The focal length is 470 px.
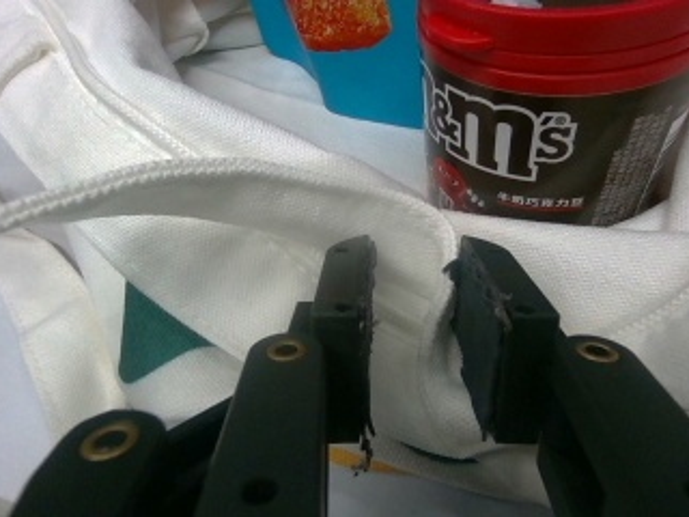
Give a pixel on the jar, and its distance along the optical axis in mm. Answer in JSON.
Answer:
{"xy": [556, 119], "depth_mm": 91}

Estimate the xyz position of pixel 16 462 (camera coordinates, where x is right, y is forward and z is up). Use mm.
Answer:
(-87, 128, -54)

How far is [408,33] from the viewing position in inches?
6.04

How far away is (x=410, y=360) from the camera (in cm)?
9.2

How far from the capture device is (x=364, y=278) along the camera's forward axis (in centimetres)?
8.3

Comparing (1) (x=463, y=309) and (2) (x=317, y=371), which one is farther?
(1) (x=463, y=309)

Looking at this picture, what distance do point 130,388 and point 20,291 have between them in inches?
3.27

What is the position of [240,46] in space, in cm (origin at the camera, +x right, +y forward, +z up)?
(-5.5, 25.0, 11.2)

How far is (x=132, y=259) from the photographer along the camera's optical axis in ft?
0.326

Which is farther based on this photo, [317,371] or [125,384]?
[125,384]

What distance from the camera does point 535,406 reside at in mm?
73

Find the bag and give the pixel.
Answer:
(233, 203)

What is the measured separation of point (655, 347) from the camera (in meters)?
0.079

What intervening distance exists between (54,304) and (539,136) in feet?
0.494

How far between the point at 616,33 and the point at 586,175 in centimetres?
3.3

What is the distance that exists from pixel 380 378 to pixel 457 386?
17 mm

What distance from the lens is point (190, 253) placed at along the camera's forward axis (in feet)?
0.328

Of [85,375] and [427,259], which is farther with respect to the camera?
[85,375]

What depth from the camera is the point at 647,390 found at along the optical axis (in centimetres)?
5.9
